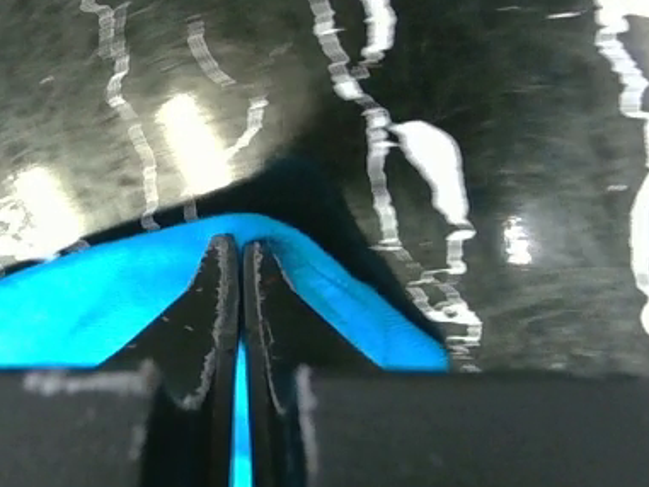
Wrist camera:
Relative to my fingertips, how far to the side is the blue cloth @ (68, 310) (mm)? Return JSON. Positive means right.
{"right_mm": -47}

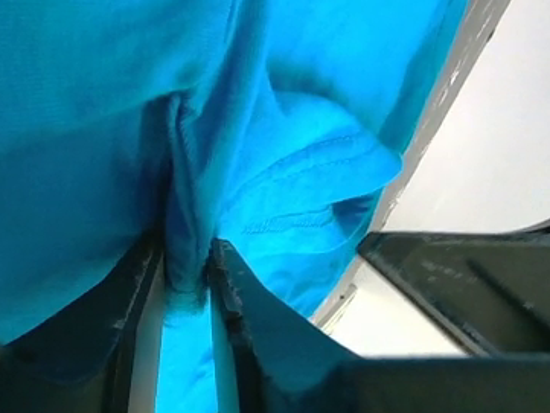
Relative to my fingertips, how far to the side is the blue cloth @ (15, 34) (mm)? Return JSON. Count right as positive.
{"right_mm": -21}

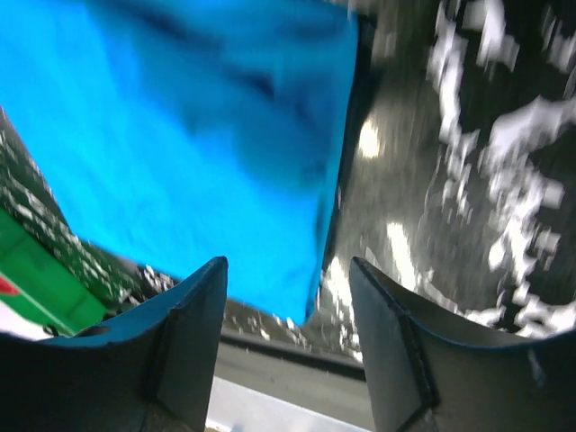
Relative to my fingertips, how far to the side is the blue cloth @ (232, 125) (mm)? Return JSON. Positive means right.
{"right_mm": -24}

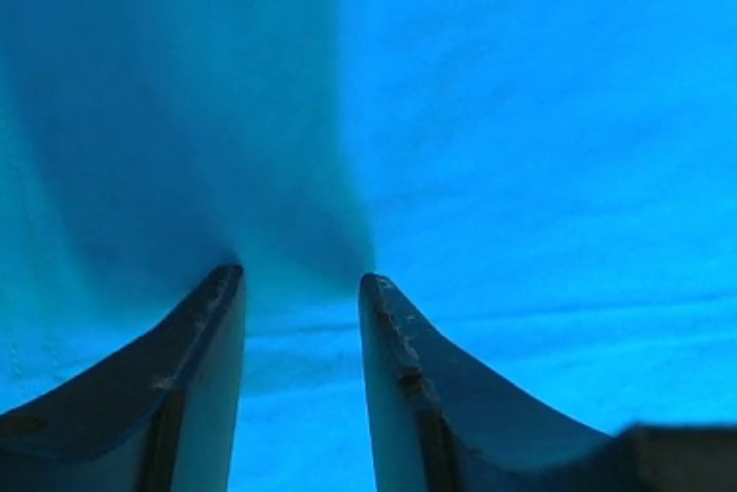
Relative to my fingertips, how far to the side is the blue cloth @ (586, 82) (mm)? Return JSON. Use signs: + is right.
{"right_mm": 53}

